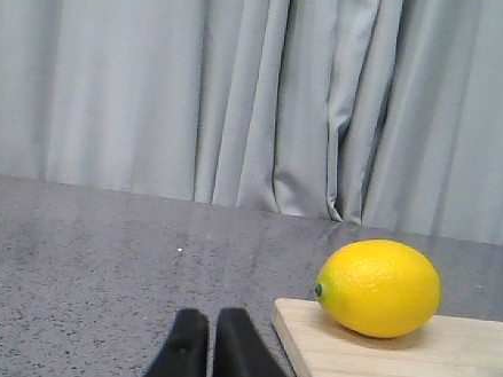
(1) For a grab at the centre of this view, which way would the grab be too far relative to the lemon, right or left?
Solution: left
(2) In an unaltered print of this photo, which half, right or left, should you tell a friend to check for the lemon?
Solution: right
